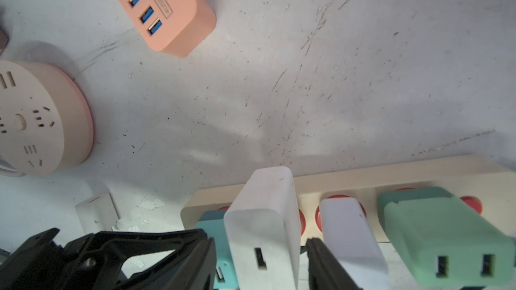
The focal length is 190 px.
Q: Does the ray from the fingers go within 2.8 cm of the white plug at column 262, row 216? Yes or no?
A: yes
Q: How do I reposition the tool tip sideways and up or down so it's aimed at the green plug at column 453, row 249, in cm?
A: right by 8.9 cm / up by 0.6 cm
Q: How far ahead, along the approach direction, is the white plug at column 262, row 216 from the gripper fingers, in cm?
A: 0.9 cm
